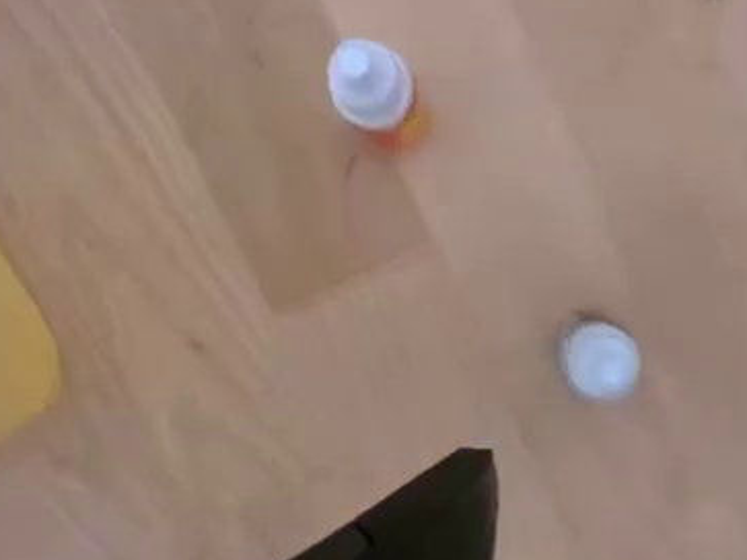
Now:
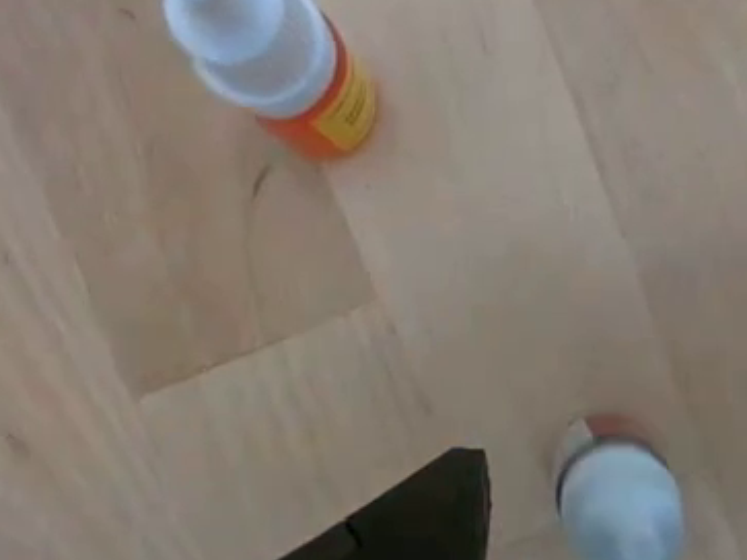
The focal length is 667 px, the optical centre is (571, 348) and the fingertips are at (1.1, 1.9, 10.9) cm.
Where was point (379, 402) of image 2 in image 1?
[438, 311]
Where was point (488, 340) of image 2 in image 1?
[507, 266]
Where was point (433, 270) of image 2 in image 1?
[470, 222]
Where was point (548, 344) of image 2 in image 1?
[545, 266]
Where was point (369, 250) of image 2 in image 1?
[427, 210]
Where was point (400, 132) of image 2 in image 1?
[442, 131]
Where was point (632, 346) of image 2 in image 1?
[596, 264]
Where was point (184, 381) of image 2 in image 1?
[308, 302]
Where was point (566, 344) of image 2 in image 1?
[557, 265]
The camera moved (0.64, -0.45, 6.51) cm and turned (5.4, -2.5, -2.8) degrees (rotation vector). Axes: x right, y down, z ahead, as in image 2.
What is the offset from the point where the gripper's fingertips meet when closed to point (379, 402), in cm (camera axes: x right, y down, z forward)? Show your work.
In image 1: (438, 311)
Lens distortion: small
With the camera's turn undone = (438, 311) rotated by (-5.4, 2.5, 2.8) degrees = (469, 368)
Shift in x = 469 - 379 = 90 px
Pixels from centre = 469 - 571 = -102 px
Depth = (focal length · move right - pixels from centre · move ahead) / shift = (667 · 0.64 - (-102) · 6.51) / 90 = (426.88 - (-664.02)) / 90 = 1090.9 / 90 = 12.1 cm
Right of the camera = (x - centre x) · depth / focal length = (379 - 571) · 12.1 / 667 = -3.5 cm
Down from the camera = (y - centre y) · depth / focal length = (402 - 348) · 12.1 / 667 = 1.0 cm
Offset = (right, down, depth) - fingertips = (-3.5, 1.0, 12.1) - (1.1, 1.9, 10.9) = (-4.6, -0.9, 1.2) cm
Is that point where the fingertips would close? maybe
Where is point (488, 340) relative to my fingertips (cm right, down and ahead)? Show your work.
In image 1: (507, 266)
Lens distortion: small
With the camera's turn undone = (507, 266) rotated by (-5.4, 2.5, 2.8) degrees = (539, 327)
Shift in x = 539 - 488 = 51 px
Pixels from centre = 539 - 571 = -32 px
Depth = (focal length · move right - pixels from centre · move ahead) / shift = (667 · 0.64 - (-32) · 6.51) / 51 = (426.88 - (-208.32)) / 51 = 635.2 / 51 = 12.5 cm
Right of the camera = (x - centre x) · depth / focal length = (488 - 571) · 12.5 / 667 = -1.6 cm
Down from the camera = (y - centre y) · depth / focal length = (340 - 348) · 12.5 / 667 = -0.1 cm
Offset = (right, down, depth) - fingertips = (-1.6, -0.1, 12.5) - (1.1, 1.9, 10.9) = (-2.7, -2.0, 1.6) cm
Is that point where the fingertips would close? no
